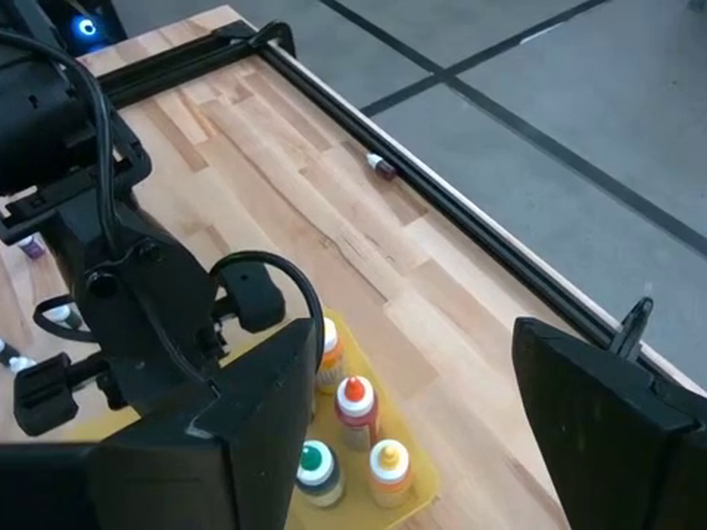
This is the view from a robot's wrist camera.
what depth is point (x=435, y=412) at Its depth is about 17.4 in.
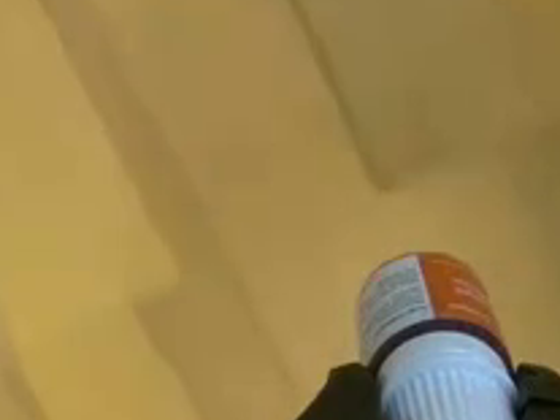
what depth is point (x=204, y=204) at Its depth is about 7.2 in.
